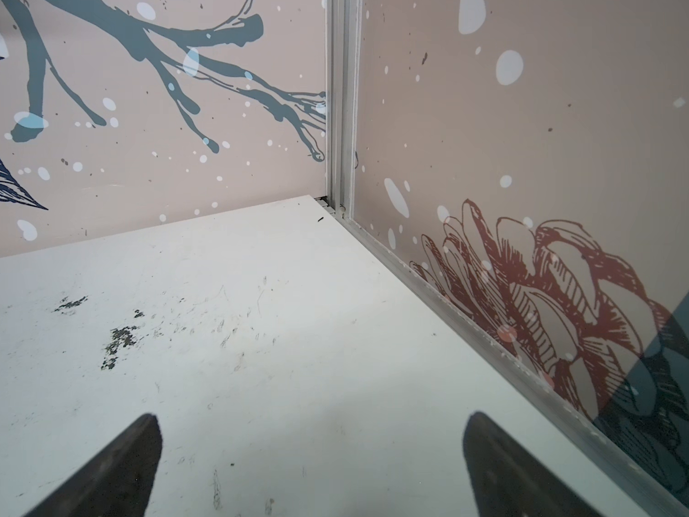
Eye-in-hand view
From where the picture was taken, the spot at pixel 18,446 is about 187 mm away.
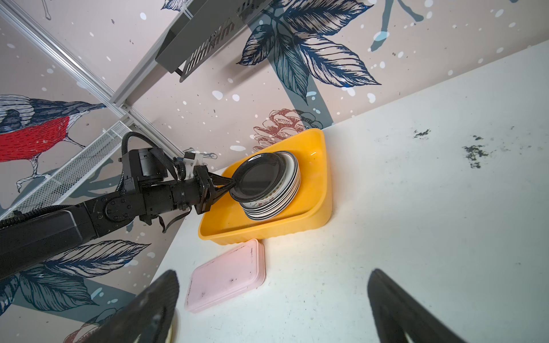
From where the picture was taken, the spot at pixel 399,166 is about 368 mm away.
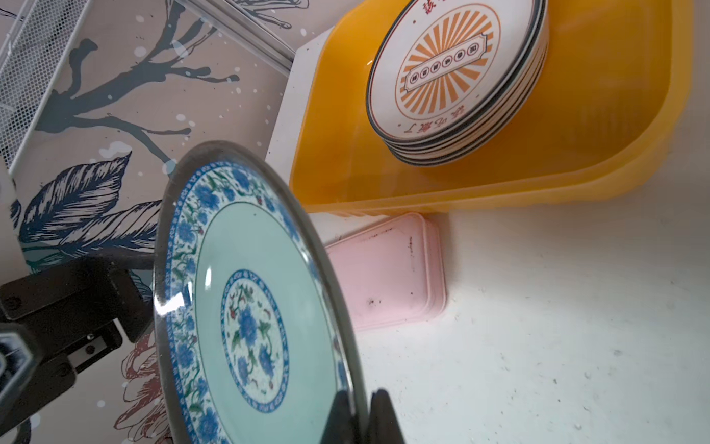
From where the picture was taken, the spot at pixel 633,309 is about 202 mm away.
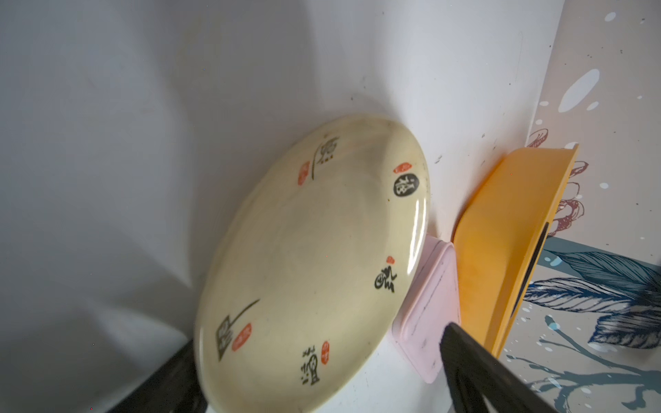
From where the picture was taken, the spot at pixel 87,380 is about 69 mm away.
